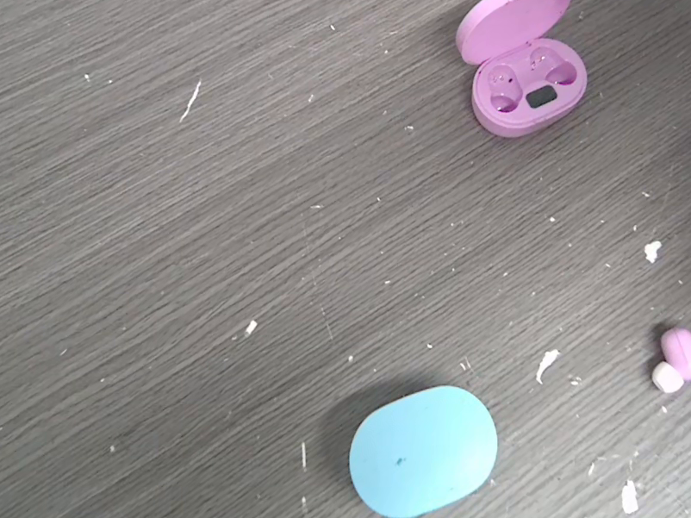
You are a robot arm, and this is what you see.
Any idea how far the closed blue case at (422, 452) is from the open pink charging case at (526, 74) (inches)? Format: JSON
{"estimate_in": 6.8}

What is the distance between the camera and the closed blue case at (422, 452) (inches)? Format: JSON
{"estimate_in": 8.7}

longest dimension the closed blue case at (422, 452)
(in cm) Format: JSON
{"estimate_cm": 5.8}

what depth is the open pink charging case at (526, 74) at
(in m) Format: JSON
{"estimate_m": 0.284}

